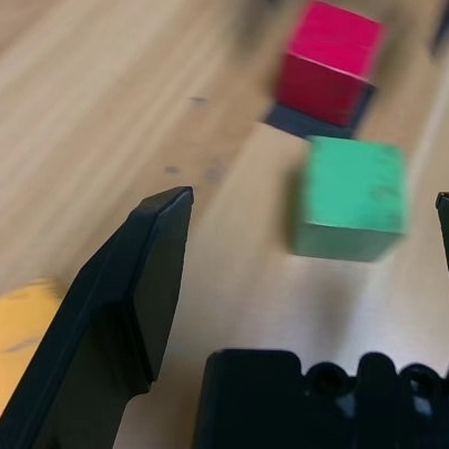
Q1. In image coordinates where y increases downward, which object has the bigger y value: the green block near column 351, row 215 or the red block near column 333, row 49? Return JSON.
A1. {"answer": "the green block"}

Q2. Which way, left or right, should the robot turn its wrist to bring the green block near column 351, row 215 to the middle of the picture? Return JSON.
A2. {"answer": "right"}

